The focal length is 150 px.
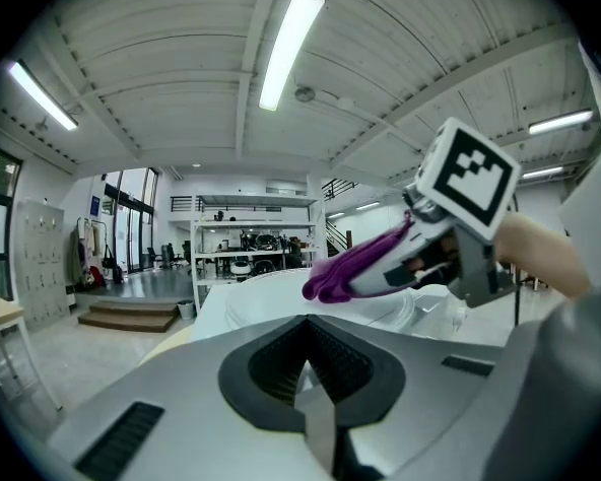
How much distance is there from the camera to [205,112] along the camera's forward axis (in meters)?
1.50

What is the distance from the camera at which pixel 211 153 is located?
2330 mm

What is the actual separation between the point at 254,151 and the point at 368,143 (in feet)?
6.62

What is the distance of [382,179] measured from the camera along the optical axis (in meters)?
3.76

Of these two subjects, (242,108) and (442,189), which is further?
(242,108)

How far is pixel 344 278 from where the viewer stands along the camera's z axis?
170 mm

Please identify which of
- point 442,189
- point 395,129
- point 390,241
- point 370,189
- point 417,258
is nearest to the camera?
point 442,189

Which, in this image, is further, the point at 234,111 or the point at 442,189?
the point at 234,111

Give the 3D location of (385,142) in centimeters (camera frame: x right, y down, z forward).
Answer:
(152.5, -178.6, 228.9)

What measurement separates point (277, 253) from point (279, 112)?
6.422 feet

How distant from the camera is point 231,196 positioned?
6.913ft

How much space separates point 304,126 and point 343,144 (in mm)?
863

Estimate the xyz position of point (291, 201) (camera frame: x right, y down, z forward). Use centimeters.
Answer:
(-14.8, -66.8, 256.8)

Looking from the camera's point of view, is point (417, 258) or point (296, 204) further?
point (296, 204)

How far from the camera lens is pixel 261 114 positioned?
1724 millimetres

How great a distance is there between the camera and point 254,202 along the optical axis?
2.50 meters

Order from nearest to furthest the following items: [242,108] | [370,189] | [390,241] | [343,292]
[390,241] < [343,292] < [242,108] < [370,189]

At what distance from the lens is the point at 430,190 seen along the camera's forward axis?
82mm

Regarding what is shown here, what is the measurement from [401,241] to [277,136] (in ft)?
9.04

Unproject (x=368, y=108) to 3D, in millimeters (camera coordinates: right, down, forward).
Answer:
(901, -1801, 1589)

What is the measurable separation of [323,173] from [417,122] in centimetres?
201.0

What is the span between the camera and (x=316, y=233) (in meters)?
2.76

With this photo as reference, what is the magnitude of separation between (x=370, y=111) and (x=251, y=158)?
2.12 metres
